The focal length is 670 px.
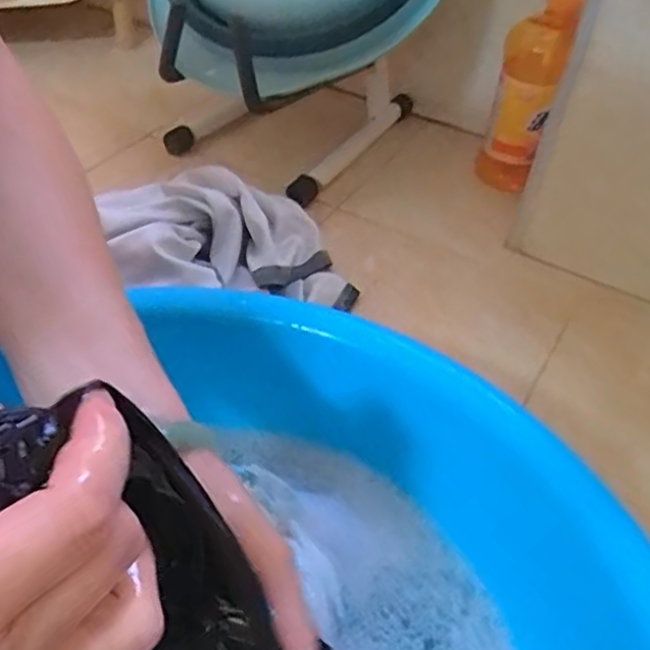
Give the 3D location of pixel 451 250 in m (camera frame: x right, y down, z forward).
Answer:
(0.146, -0.085, 0.783)

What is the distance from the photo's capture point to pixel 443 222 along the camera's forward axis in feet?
2.744

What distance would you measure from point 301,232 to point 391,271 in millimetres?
109

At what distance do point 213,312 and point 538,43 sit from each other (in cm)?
52.1

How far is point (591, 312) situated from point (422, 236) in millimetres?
206

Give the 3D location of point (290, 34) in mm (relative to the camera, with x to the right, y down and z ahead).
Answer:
(-39, -319, 748)

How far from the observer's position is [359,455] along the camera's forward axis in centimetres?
44.5

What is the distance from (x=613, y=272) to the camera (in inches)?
29.84

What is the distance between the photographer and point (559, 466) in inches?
14.07

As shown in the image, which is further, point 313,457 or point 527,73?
point 527,73

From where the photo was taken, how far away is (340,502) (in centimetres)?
44.0

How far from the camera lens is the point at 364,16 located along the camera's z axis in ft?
2.416

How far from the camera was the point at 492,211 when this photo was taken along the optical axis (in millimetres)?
840

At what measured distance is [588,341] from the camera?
0.679 metres

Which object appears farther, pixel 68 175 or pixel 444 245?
pixel 444 245

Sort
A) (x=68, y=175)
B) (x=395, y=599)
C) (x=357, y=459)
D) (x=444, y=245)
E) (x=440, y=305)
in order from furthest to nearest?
(x=444, y=245)
(x=440, y=305)
(x=357, y=459)
(x=395, y=599)
(x=68, y=175)

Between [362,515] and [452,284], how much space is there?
0.359 m

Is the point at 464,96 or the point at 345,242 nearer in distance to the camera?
the point at 345,242

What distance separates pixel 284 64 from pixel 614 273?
0.429 meters

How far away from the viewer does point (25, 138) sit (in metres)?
0.308

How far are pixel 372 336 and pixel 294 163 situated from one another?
0.550 m

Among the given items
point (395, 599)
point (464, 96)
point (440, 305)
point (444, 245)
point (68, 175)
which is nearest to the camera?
point (68, 175)

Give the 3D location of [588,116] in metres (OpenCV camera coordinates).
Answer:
(0.260, -0.206, 0.680)
